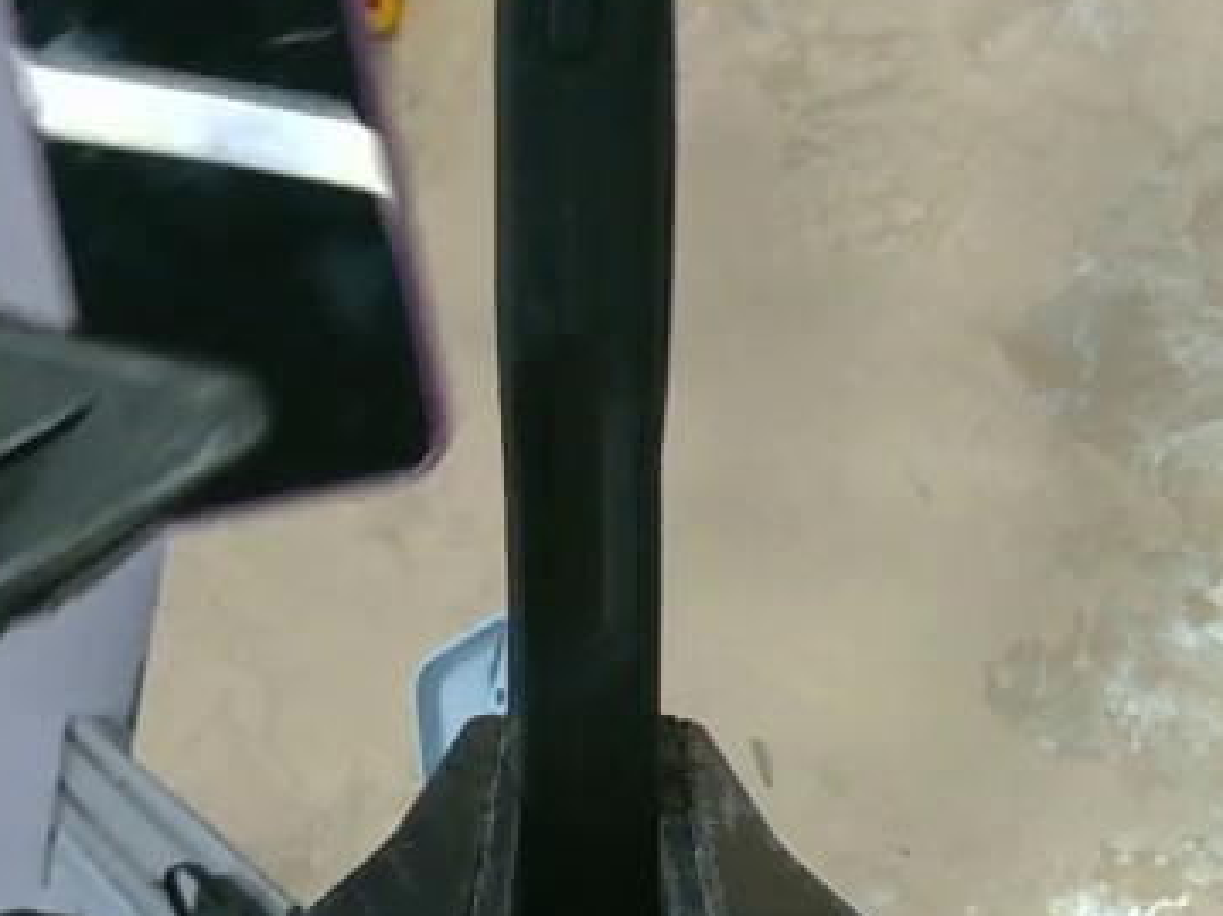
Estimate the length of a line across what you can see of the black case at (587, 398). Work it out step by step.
Physical span ≈ 1.2 cm
Opposite edges: (501, 396), (664, 400)
Span in the image = √((664 − 501)² + (400 − 396)²) = 163 px
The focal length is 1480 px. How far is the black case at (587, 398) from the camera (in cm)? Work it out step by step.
Distance from the camera = focal length × physical span / span in the image = 1480 × 1.2 / 163 = 10.9 cm
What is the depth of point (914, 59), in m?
0.395
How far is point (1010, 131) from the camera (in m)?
0.369
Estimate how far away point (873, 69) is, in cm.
40.6
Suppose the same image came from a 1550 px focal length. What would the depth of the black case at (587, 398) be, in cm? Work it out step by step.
Distance from the camera = focal length × physical span / span in the image = 1550 × 1.2 / 163 = 11.4 cm
